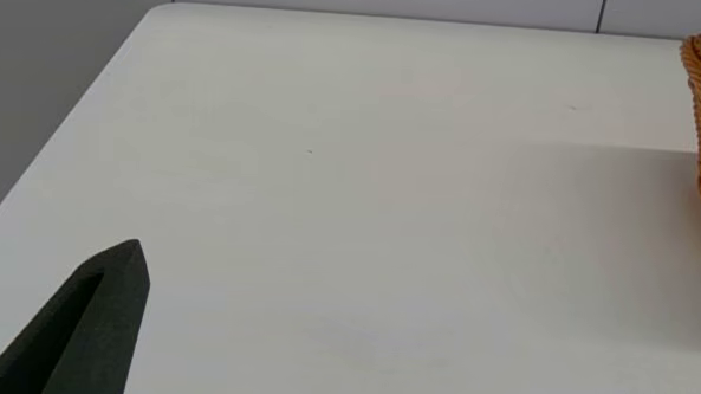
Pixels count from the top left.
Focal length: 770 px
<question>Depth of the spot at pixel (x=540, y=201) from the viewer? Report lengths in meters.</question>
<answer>About 0.498 m.</answer>
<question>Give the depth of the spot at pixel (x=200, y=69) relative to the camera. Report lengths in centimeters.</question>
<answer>About 62.3 cm.</answer>
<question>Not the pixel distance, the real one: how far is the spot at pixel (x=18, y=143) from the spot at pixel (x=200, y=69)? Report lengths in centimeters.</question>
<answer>About 32.6 cm.</answer>
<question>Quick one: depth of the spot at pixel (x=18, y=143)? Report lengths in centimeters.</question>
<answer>About 84.4 cm.</answer>
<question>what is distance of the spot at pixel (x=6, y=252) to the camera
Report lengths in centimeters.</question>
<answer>About 42.8 cm.</answer>
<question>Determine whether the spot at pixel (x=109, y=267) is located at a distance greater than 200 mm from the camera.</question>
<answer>Nope.</answer>
